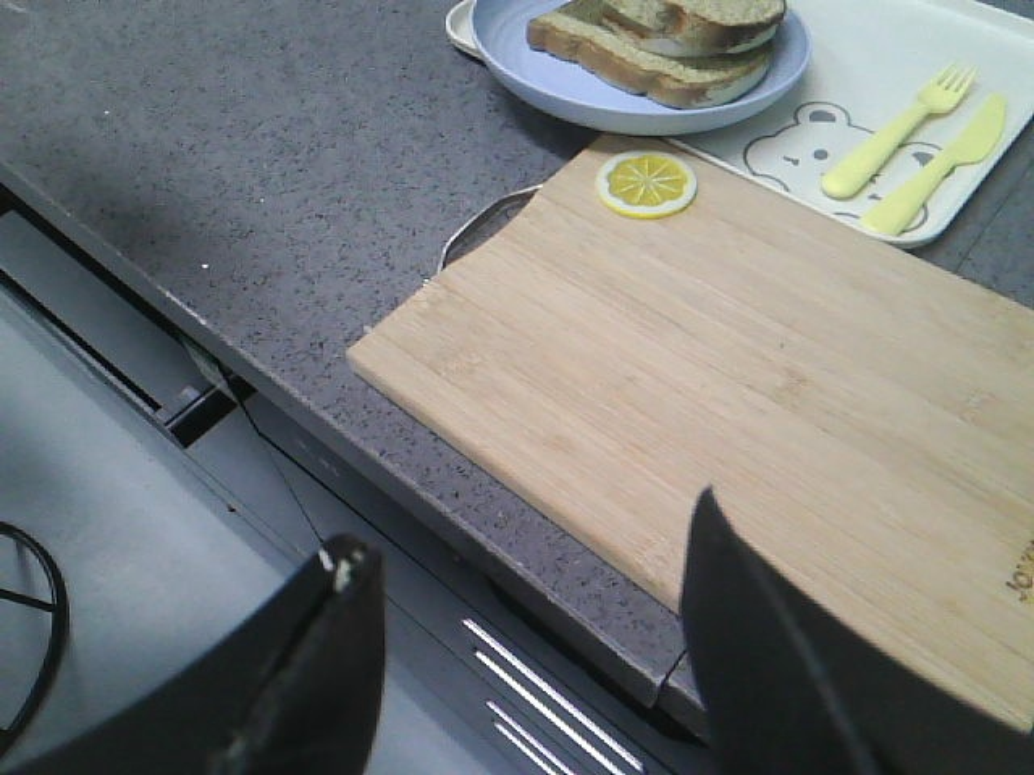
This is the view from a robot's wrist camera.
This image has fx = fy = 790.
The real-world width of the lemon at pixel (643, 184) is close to 5.7 cm.
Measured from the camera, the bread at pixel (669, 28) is 48.6 cm away.
